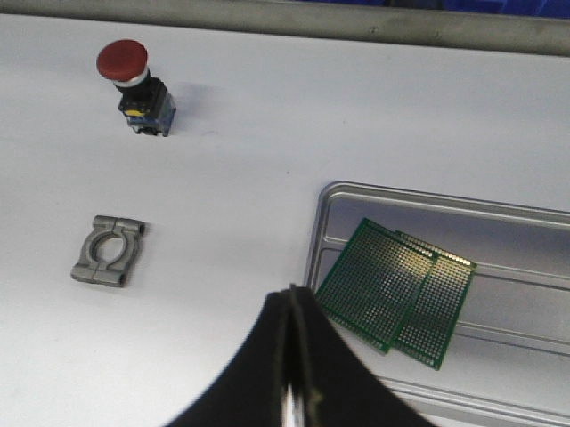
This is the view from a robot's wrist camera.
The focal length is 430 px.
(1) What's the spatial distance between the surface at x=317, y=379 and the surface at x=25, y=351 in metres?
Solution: Around 0.303 m
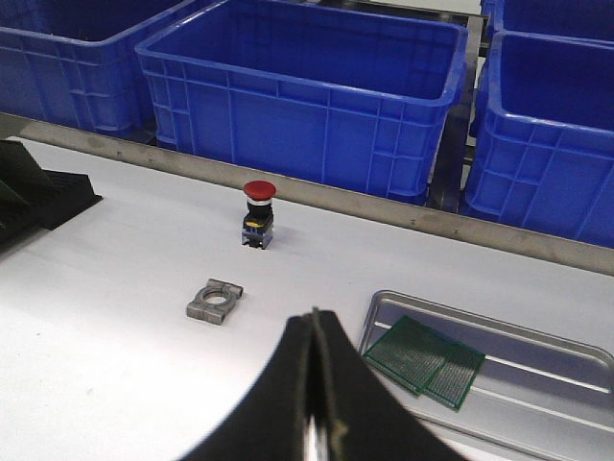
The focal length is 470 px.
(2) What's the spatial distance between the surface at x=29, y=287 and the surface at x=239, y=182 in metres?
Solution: Around 0.301 m
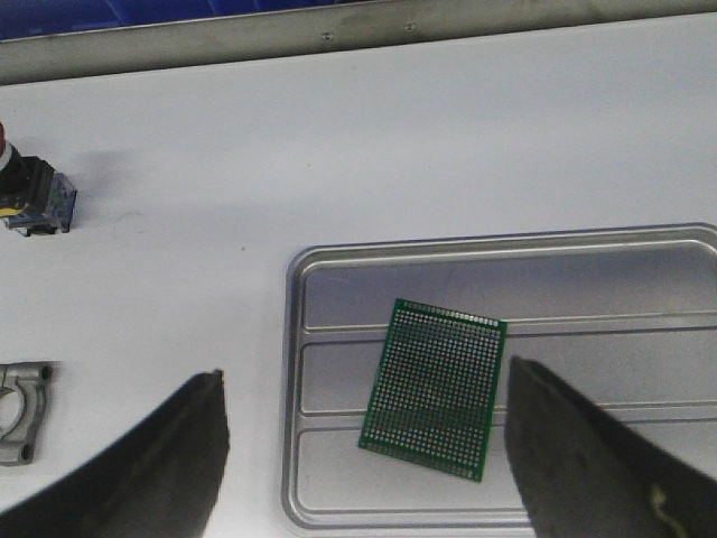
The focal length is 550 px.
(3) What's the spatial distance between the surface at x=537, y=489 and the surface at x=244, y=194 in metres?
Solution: Around 0.275 m
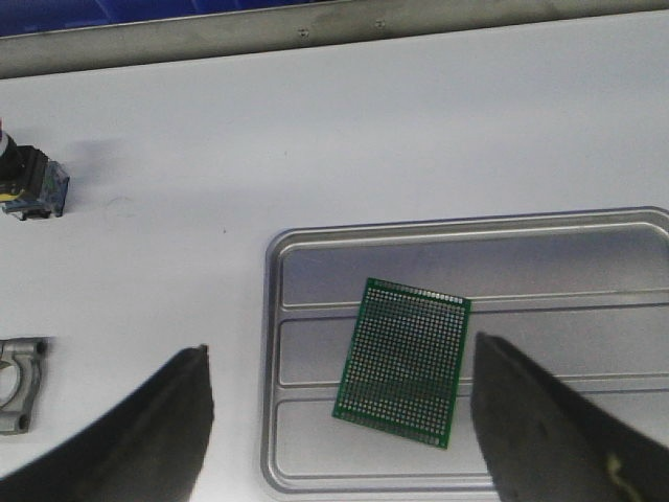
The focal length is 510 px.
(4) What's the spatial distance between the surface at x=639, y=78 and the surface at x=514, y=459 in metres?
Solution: Around 0.327 m
